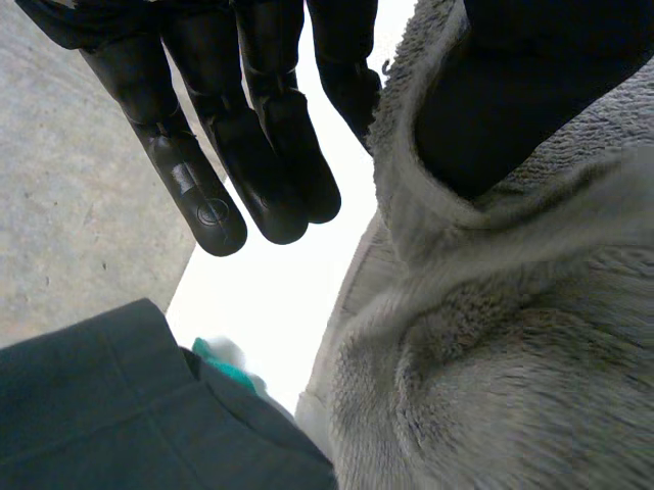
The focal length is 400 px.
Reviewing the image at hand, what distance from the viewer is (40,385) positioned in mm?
200

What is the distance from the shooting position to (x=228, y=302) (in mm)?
372

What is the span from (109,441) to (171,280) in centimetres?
41.0

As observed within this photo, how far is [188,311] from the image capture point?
477 millimetres

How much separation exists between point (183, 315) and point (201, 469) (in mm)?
328

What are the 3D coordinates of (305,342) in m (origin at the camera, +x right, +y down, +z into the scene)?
(-0.014, 0.056, 0.241)

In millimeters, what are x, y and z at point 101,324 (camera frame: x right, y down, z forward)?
(-131, 44, 231)

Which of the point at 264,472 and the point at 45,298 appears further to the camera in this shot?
the point at 45,298

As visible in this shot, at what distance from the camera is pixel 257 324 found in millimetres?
303

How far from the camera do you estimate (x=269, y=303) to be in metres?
0.300

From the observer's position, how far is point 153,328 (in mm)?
238

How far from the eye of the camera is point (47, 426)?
19.0 cm

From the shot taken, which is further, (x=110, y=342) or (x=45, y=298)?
(x=45, y=298)

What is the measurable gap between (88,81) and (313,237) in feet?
1.406

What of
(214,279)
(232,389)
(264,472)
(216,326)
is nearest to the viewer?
(264,472)

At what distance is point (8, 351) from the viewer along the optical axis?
8.07 inches

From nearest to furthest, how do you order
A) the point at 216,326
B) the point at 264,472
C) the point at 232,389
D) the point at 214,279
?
1. the point at 264,472
2. the point at 232,389
3. the point at 216,326
4. the point at 214,279

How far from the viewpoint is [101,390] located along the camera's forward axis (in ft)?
0.682

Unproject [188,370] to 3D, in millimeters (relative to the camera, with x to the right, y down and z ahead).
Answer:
(-81, 71, 233)

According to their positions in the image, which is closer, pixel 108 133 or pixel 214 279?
pixel 214 279

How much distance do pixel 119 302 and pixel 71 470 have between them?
0.406 m

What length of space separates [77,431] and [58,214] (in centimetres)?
40.6

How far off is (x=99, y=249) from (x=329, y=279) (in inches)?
16.48
